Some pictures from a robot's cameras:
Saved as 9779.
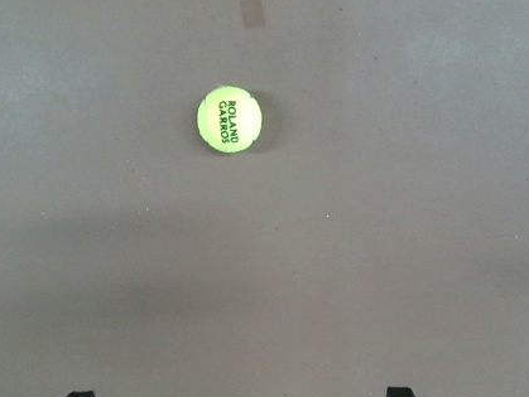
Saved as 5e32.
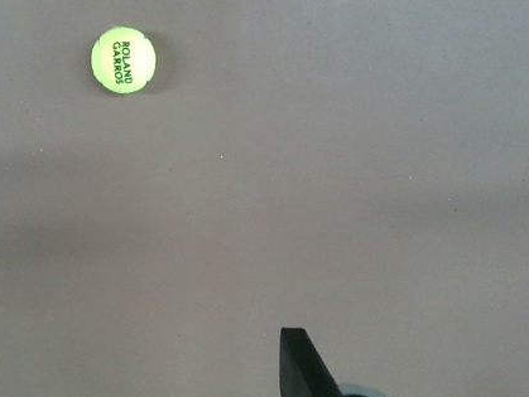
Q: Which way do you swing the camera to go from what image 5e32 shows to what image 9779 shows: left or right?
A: left
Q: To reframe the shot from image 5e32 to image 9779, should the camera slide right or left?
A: left
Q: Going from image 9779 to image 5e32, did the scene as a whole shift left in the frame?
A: yes
